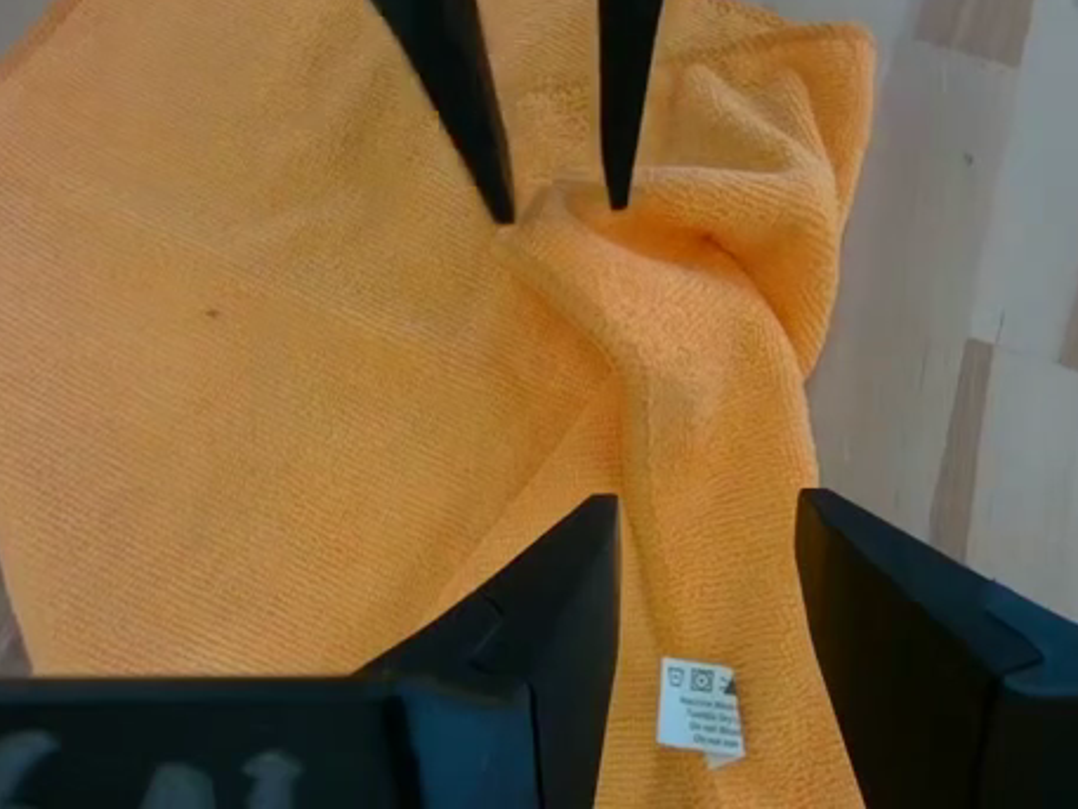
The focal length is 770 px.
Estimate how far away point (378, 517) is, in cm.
21.1
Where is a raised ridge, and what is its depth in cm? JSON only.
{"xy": [579, 241], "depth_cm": 18.3}
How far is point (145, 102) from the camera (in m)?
0.242
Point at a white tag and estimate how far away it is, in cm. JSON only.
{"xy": [694, 704], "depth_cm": 19.4}
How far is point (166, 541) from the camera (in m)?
0.208
